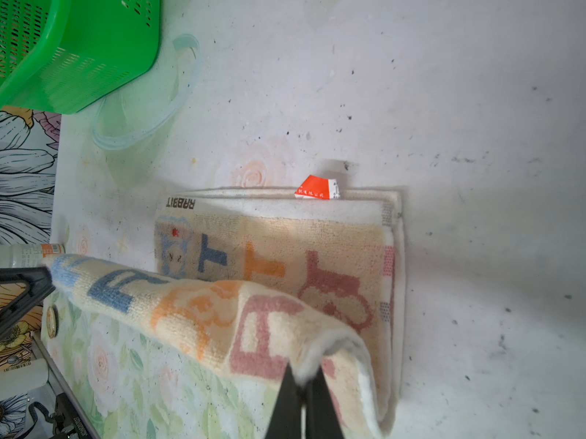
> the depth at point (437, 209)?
I'd estimate 5 inches.
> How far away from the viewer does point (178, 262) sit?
Roughly 10 inches from the viewpoint.
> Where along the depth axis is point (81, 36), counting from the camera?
Looks like 10 inches.
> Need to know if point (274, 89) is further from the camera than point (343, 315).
yep
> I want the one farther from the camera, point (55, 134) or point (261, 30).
It would be point (55, 134).
